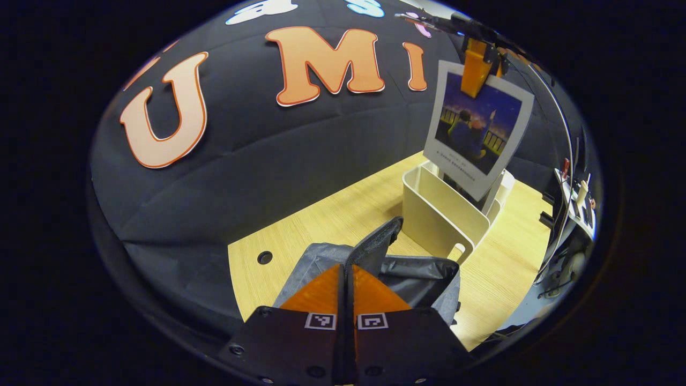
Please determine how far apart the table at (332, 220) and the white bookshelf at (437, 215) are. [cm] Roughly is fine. About 36 cm.
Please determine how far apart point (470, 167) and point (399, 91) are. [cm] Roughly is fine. About 52 cm.
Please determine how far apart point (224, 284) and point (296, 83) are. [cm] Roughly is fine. About 84 cm.
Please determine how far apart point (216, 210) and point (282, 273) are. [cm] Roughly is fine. About 30 cm.
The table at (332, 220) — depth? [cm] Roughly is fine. About 59 cm.
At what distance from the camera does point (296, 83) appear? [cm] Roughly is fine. It's 34 cm away.
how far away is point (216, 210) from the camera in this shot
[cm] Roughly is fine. Roughly 43 cm from the viewpoint.
